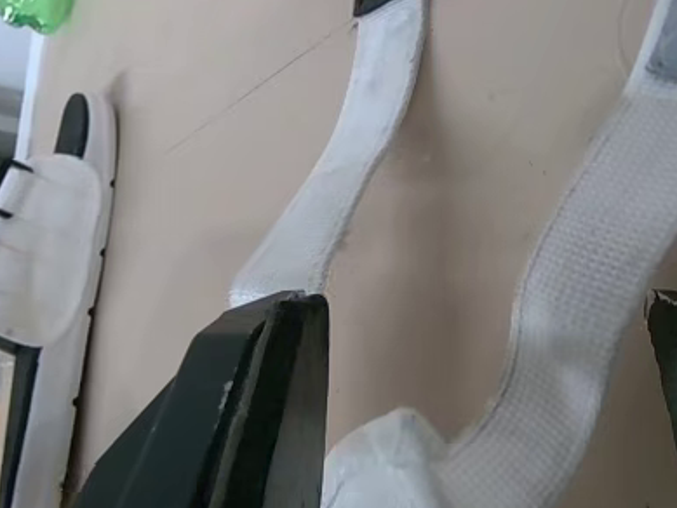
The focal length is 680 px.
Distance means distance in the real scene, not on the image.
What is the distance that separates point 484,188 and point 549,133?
0.018m

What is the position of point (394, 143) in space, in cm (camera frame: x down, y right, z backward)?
(-2.7, 1.4, -16.3)

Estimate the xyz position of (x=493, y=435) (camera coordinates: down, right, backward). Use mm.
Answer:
(27, 23, -101)

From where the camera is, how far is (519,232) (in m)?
0.119

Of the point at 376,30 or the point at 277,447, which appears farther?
the point at 376,30

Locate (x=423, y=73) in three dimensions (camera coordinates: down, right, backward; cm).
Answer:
(-4.3, 2.0, -15.9)

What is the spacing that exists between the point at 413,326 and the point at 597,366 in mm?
52

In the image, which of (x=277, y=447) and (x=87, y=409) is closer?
(x=277, y=447)

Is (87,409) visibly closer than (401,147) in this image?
No

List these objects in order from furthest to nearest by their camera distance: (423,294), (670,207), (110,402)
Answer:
(110,402)
(423,294)
(670,207)

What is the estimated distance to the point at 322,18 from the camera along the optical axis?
209 mm

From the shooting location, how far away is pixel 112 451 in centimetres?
6.5

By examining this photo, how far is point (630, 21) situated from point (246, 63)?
0.561 feet

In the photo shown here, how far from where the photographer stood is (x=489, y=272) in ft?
0.408

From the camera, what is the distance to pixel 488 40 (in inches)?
5.58

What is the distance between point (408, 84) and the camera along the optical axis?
0.524 ft

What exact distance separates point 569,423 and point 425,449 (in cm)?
2.5

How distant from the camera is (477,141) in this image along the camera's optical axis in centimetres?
13.9

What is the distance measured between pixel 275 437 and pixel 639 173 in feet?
0.213

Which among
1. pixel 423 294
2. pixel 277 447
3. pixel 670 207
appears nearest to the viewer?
pixel 277 447

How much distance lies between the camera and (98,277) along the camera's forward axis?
393 millimetres

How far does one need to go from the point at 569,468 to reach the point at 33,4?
0.633 meters

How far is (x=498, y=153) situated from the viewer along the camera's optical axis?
13.2cm
